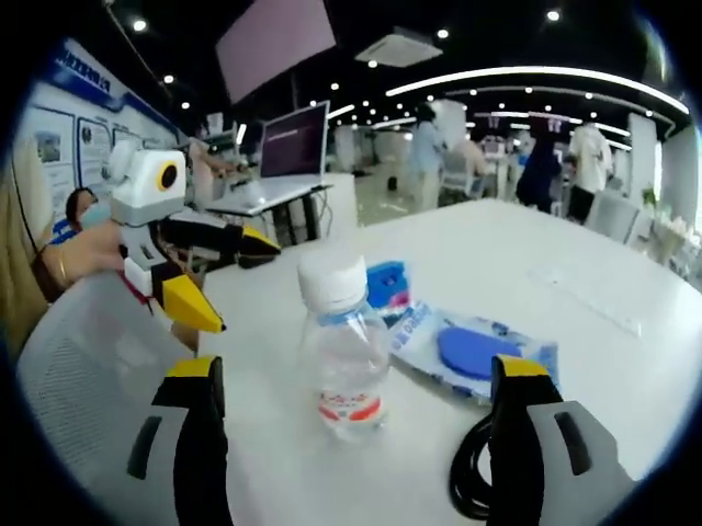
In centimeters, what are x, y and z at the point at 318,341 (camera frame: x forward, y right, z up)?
(11.2, -1.9, -4.2)

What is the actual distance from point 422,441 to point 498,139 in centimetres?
360.4

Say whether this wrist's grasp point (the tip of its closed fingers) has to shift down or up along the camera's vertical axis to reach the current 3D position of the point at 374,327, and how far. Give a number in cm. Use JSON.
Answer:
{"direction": "up", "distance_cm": 2.0}

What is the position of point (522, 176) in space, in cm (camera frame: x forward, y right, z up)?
(179.7, 167.4, 82.0)

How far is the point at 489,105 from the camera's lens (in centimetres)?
378.3

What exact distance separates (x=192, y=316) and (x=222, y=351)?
20.3cm

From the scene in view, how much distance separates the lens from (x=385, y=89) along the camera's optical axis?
4.238 m

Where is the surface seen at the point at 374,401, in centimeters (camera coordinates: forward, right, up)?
(12.3, 1.1, -8.7)

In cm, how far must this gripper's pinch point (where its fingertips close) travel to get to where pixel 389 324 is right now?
17.6

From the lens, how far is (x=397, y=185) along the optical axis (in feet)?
15.562

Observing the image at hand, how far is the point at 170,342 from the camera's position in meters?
0.236

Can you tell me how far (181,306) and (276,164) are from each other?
0.711m

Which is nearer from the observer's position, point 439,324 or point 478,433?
point 478,433

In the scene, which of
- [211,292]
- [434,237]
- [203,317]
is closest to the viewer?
[203,317]

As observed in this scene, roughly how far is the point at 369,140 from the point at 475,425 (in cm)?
539.4

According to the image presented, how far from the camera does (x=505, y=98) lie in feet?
11.551

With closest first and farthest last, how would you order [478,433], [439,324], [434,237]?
[478,433]
[439,324]
[434,237]

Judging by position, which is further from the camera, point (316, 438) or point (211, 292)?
point (211, 292)

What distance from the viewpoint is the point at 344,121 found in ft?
15.639

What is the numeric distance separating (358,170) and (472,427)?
5.365 meters

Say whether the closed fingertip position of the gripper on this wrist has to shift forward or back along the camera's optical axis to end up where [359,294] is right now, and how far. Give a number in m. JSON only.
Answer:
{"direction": "back", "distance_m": 0.022}

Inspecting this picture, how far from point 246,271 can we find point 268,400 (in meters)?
0.350

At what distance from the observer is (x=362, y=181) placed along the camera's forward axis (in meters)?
4.903

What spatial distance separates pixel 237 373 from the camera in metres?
0.239

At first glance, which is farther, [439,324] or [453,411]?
[439,324]

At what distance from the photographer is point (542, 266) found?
0.389m

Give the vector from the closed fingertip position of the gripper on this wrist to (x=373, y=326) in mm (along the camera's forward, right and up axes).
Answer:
(-12, -2, 21)
